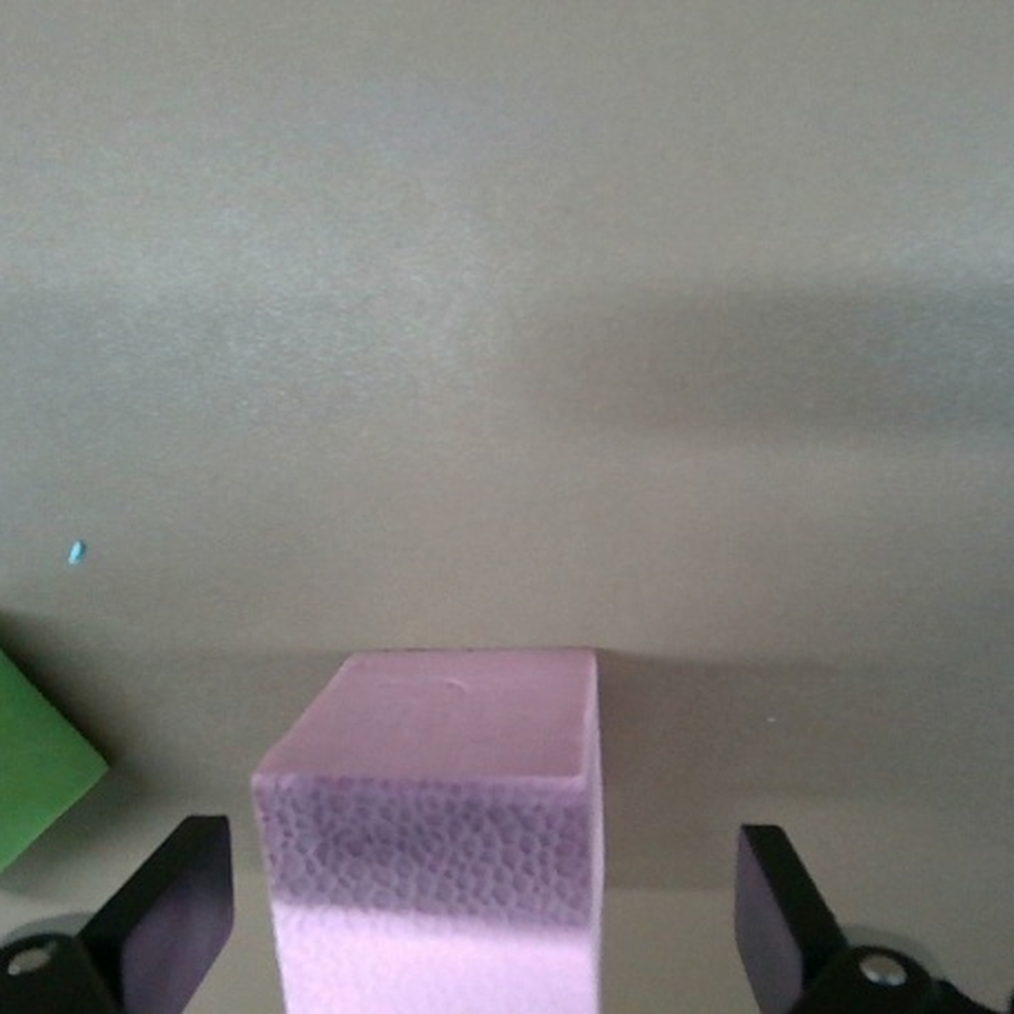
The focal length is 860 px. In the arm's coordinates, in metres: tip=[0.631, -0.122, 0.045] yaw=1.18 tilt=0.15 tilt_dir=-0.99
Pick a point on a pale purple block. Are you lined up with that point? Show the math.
Pale purple block: at (431, 797)
Where the gripper would land: (485, 867)
Offset right in the image ≈ -0.007 m
Offset up in the image ≈ 0.021 m
Image right, in the arm's axes = (cos(yaw), sin(yaw)) = (cos(1.18), sin(1.18)) = (0.381, 0.925)
Image up, in the arm's axes = (-sin(yaw), cos(yaw)) = (-0.925, 0.381)
Move = offset right · image right + offset up · image up = -0.007 · (0.381, 0.925) + 0.021 · (-0.925, 0.381) = (-0.022, 0.002) m
Target = tip + move = (0.631, -0.122) + (-0.022, 0.002) = (0.609, -0.120) m
Length of the move = √((-0.022)² + 0.002²) = 0.022 m
Lined up (within 0.02 m)? 0.022 ≥ 0.02, so no
